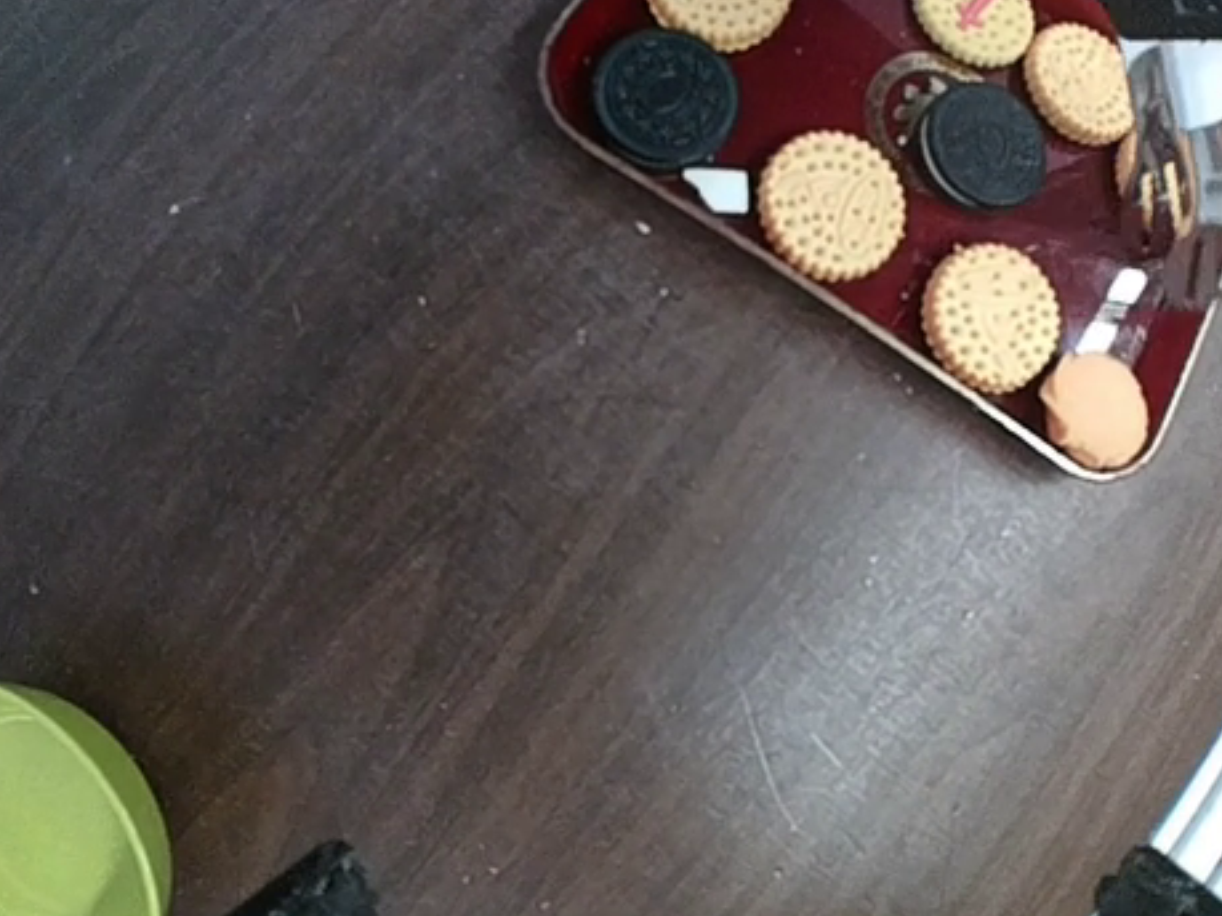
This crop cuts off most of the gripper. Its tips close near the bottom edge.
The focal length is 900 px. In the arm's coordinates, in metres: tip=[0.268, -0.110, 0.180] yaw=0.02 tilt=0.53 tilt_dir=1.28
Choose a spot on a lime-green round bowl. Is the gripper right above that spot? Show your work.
Lime-green round bowl: at (9, 837)
Spot straight below the gripper: (634, 665)
Error right in the picture ≈ -0.208 m
Error up in the picture ≈ -0.065 m
Picture right, in the arm's axes = (cos(yaw), sin(yaw)) = (cos(0.02), sin(0.02)) = (1.000, 0.020)
Picture up, in the arm's axes = (-sin(yaw), cos(yaw)) = (-0.020, 1.000)
Move = error right × picture right + error up × picture up = -0.208 × (1.000, 0.020) + (-0.065) × (-0.020, 1.000) = (-0.207, -0.069) m
Goal = tip + move = (0.268, -0.110) + (-0.207, -0.069) = (0.061, -0.179) m
Distance to move = √((-0.207)² + (-0.069)²) = 0.218 m
Lined up (within 0.02 m)? 0.218 ≥ 0.02, so no
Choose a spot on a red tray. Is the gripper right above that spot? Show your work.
Red tray: at (839, 65)
Spot straight below the gripper: (634, 665)
Error right in the picture ≈ 0.065 m
Error up in the picture ≈ 0.197 m
Picture right, in the arm's axes = (cos(yaw), sin(yaw)) = (cos(0.02), sin(0.02)) = (1.000, 0.020)
Picture up, in the arm's axes = (-sin(yaw), cos(yaw)) = (-0.020, 1.000)
Move = error right × picture right + error up × picture up = 0.065 × (1.000, 0.020) + 0.197 × (-0.020, 1.000) = (0.061, 0.198) m
Goal = tip + move = (0.268, -0.110) + (0.061, 0.198) = (0.329, 0.088) m
Distance to move = √(0.061² + 0.198²) = 0.207 m
Lined up (within 0.02 m)? 0.207 ≥ 0.02, so no
